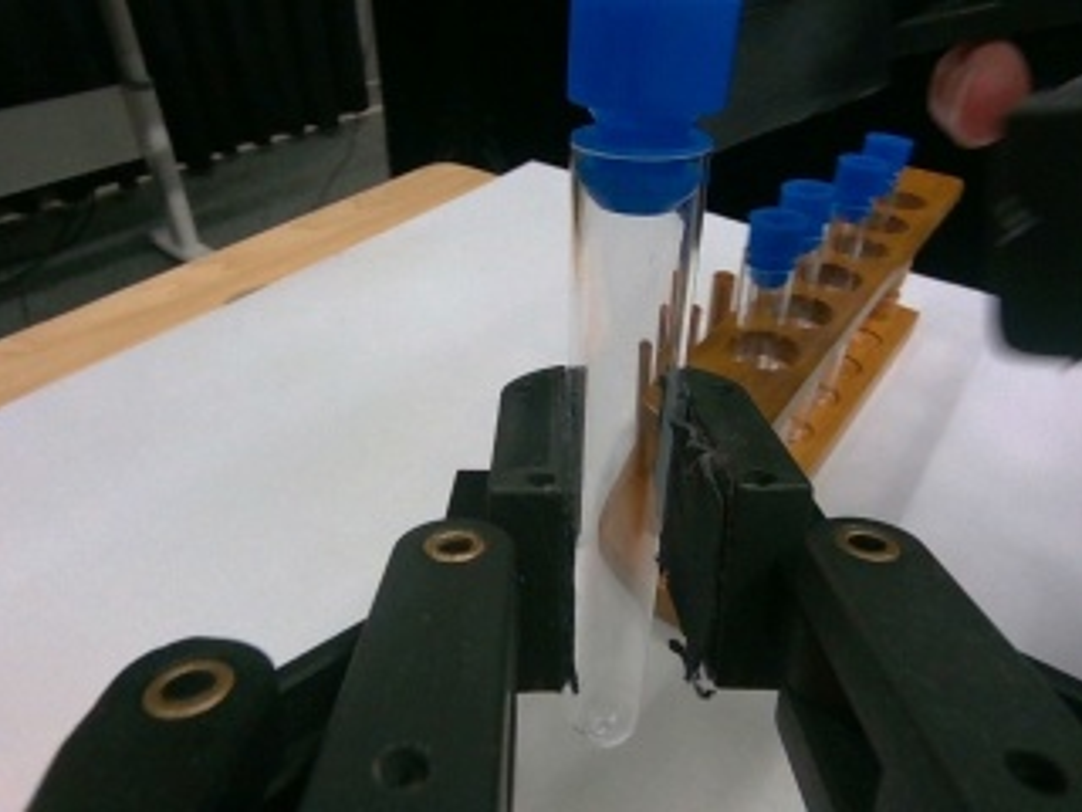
To grasp the blue cap at pixel column 779, row 228, the gripper must open about 1.5 cm.
The overall length of the blue cap at pixel column 779, row 228 works out to 2.2 cm.
